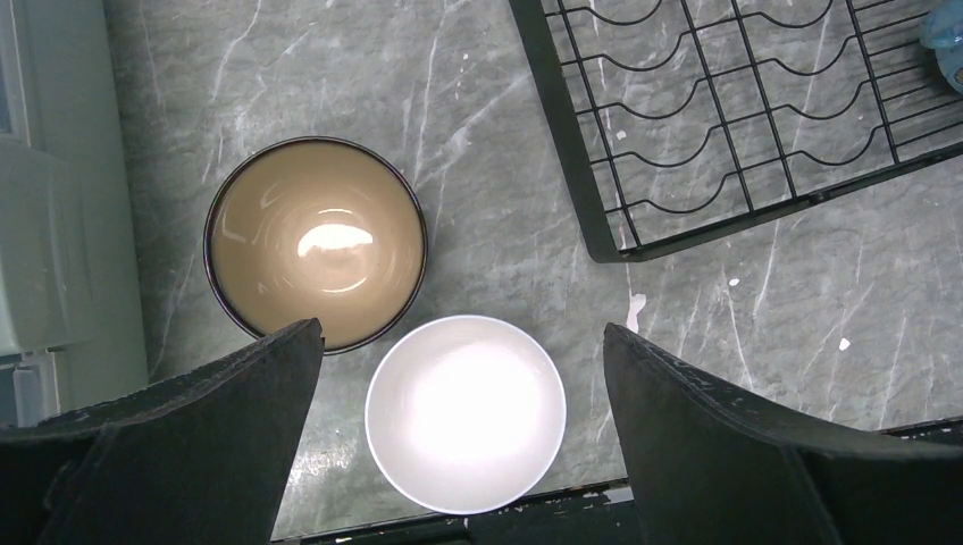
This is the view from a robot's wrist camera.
1. Say whether the arm needs to shift left or right to align with the brown bowl located at (317, 243). Tell me briefly.
Left for the brown bowl located at (317, 243).
2. What is the separation between the fingertips and the glossy round white bowl located at (466, 412)? I need it in centimeters. Tell me briefly.
approx 20.8 centimetres
3. The brown bowl located at (317, 243) — depth? I need it in centimeters. Answer in a sentence.
It's roughly 32.9 centimetres from the lens.
